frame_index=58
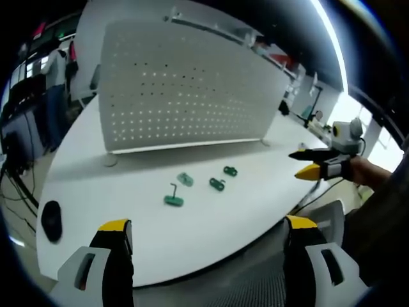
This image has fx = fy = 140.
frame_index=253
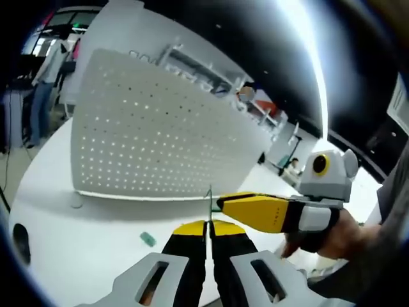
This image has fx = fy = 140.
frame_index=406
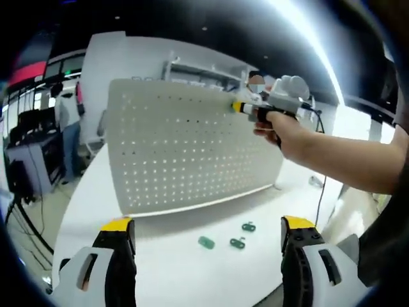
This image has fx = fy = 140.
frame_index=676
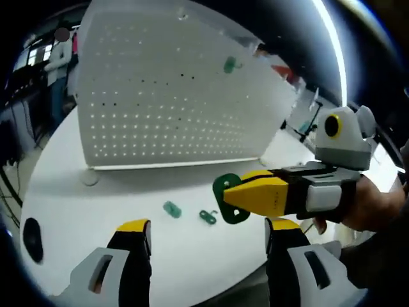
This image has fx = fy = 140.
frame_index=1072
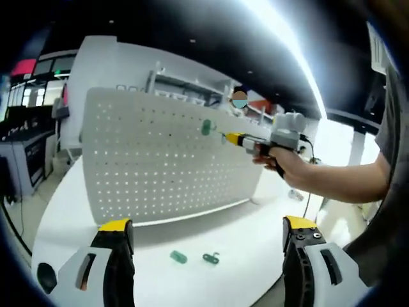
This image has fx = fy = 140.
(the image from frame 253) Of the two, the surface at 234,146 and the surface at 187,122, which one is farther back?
surface at 234,146

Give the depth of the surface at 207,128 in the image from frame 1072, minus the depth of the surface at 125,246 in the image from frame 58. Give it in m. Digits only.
0.322

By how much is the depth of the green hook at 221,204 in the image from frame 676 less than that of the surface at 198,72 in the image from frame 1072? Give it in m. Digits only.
2.672

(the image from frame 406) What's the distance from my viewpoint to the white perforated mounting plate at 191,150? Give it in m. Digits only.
0.355

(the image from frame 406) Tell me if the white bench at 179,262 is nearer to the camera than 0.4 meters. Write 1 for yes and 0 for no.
1

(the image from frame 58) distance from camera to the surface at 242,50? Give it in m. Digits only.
0.314

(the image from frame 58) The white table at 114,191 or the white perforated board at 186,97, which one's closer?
white table

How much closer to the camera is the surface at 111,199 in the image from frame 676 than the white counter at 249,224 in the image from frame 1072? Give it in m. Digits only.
0.223

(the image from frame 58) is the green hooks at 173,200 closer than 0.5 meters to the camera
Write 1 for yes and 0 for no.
1

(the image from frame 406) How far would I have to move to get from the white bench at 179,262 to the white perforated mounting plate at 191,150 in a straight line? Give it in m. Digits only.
0.286

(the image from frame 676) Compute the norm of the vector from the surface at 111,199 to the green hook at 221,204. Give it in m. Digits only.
0.271

